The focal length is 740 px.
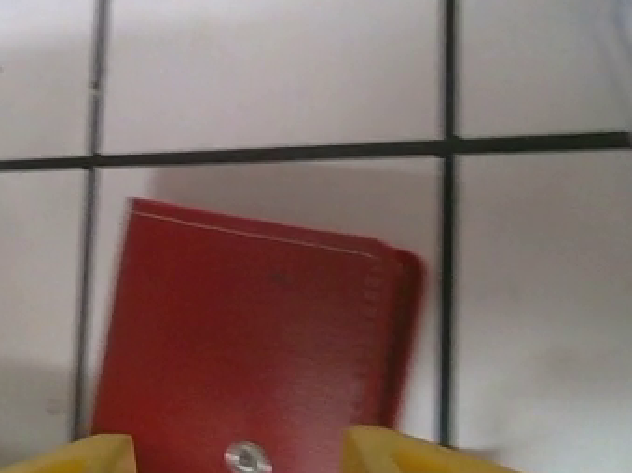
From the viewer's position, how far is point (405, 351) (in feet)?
0.545

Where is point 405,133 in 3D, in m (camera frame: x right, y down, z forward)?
(0.020, -0.024, 0.172)

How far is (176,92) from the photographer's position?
196 mm

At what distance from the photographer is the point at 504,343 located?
16.2 cm

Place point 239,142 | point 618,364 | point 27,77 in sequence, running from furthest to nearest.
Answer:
point 27,77 → point 239,142 → point 618,364

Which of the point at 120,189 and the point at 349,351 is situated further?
the point at 120,189

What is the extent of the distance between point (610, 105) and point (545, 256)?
0.033 meters

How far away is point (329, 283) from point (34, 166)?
10.8 cm

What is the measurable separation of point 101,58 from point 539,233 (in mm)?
128

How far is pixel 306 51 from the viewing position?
0.182 metres

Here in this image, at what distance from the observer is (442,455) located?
8.3 cm

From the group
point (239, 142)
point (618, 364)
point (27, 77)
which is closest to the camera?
point (618, 364)

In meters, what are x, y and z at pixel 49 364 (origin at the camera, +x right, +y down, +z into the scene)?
(-0.076, 0.037, 0.205)

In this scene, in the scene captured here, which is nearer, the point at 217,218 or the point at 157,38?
the point at 217,218

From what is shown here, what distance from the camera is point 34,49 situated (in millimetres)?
215

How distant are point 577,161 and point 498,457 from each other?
6.3cm

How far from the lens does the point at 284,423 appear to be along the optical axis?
158 mm

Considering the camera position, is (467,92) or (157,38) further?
(157,38)

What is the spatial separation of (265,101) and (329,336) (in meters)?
0.064

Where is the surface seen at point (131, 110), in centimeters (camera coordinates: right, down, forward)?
(-5.2, -3.5, 20.0)

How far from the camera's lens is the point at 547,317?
159mm

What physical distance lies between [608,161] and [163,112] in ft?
0.360

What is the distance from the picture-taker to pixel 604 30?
0.158 m
